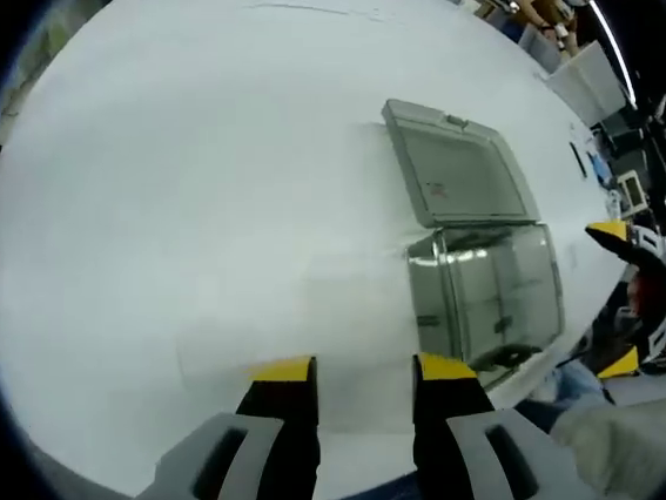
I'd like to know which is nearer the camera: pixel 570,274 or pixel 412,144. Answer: Pixel 412,144
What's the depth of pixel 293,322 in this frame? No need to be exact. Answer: ~15 cm
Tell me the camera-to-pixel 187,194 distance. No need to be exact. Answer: ~15 cm
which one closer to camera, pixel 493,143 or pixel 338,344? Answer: Pixel 338,344
